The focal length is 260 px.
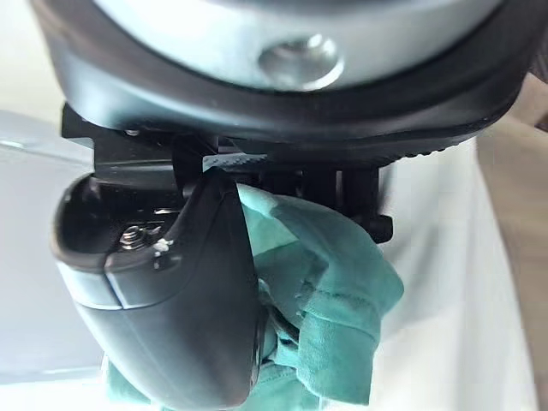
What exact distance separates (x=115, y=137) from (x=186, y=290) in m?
0.040

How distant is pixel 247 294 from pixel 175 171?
0.041 meters

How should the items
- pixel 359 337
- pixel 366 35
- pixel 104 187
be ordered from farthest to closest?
pixel 359 337
pixel 104 187
pixel 366 35

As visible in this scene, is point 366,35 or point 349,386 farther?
point 349,386

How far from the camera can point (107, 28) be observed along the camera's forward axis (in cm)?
4.3

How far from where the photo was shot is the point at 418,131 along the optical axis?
0.063m

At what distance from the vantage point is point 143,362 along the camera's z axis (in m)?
0.060

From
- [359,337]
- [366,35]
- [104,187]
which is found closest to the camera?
[366,35]

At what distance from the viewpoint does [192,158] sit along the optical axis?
6.6 cm

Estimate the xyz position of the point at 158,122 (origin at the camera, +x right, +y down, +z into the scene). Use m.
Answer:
(-0.025, -0.018, 0.055)

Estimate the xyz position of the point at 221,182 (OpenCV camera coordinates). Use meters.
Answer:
(-0.015, -0.007, 0.067)

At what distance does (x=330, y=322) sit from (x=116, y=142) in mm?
81

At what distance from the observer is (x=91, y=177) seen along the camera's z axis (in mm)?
64

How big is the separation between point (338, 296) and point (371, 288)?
15 mm

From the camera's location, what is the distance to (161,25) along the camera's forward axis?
0.133ft

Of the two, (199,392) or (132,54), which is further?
(199,392)

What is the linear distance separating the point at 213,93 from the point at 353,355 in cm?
8.7

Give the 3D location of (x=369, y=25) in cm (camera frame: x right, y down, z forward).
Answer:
(1.4, -2.8, 4.0)

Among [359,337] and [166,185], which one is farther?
[359,337]

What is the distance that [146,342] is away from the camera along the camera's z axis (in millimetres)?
57

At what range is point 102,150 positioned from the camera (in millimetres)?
61

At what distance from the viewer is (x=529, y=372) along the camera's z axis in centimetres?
12.8

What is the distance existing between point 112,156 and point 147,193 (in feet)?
0.037
